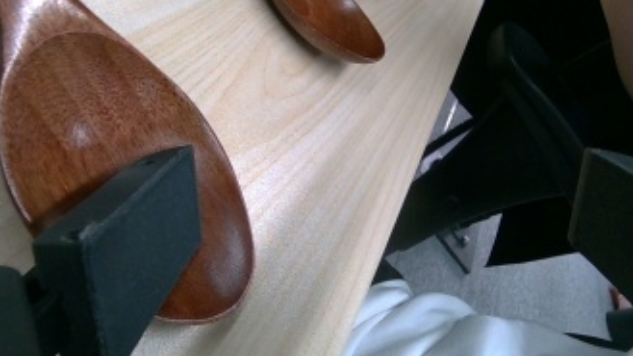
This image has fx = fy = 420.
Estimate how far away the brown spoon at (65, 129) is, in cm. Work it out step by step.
Physical size ≈ 3.1 cm
Edges: (8, 185), (142, 56)
Size in pixels = √((142 - 8)² + (185 - 56)²) = 186 px
Depth = focal length · physical size / size in pixels = 420 · 3.1 / 186 = 7.0 cm
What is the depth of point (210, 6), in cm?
13.6
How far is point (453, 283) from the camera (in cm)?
123.7
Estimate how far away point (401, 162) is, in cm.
17.9
